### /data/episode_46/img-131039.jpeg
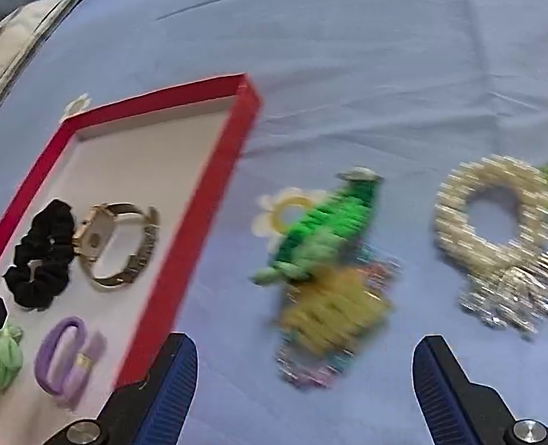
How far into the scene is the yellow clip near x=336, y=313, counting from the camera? That's 180 millimeters.
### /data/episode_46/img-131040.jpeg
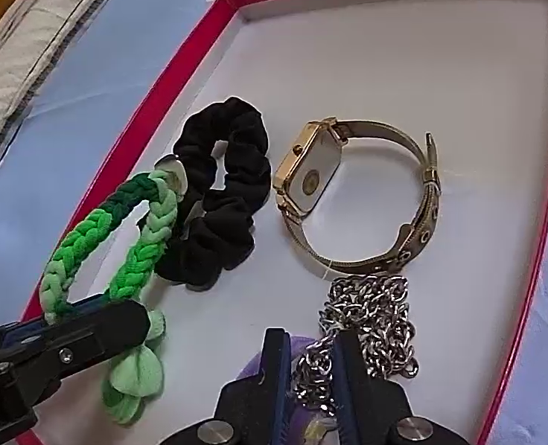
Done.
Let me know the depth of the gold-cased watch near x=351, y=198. Depth: 174 millimeters.
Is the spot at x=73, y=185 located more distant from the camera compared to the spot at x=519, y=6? Yes.
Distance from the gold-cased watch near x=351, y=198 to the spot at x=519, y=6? Roughly 121 millimeters.
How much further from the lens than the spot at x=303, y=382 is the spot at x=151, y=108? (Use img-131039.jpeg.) About 176 millimeters further away.
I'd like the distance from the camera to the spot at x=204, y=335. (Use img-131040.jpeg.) 180 millimeters from the camera.
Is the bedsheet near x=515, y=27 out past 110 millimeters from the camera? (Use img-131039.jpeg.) Yes.
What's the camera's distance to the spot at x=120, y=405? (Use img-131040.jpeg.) Close to 175 millimeters.
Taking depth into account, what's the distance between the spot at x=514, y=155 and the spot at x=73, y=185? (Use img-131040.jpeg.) ~280 millimeters
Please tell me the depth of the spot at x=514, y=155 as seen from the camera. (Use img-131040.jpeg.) It's about 144 millimeters away.
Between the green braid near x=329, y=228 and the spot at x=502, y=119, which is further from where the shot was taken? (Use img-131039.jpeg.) The spot at x=502, y=119, I'd say.
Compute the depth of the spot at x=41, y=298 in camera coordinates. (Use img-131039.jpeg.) The spot at x=41, y=298 sits about 292 millimeters away.
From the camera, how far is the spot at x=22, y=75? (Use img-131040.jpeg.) 480 millimeters, roughly.
